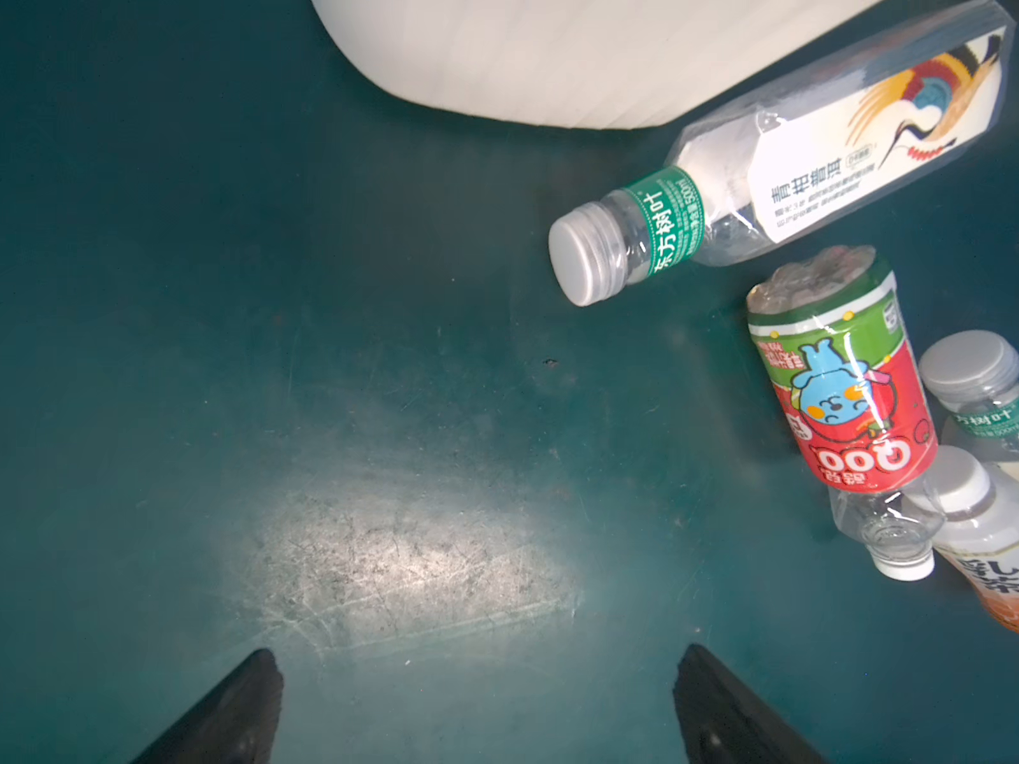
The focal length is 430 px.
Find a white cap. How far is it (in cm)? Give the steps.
Position in the image: (588, 253)
Edge pixels: (553, 266), (624, 241)
Span in the image = √((624 - 553)² + (266 - 241)²) = 75 px
Real span ≈ 3.4 cm
Distance = focal length · real span / span in the image = 430 · 3.4 / 75 = 19.5 cm
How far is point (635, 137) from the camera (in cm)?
21.9
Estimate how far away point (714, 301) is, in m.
0.248
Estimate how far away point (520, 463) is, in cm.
23.3
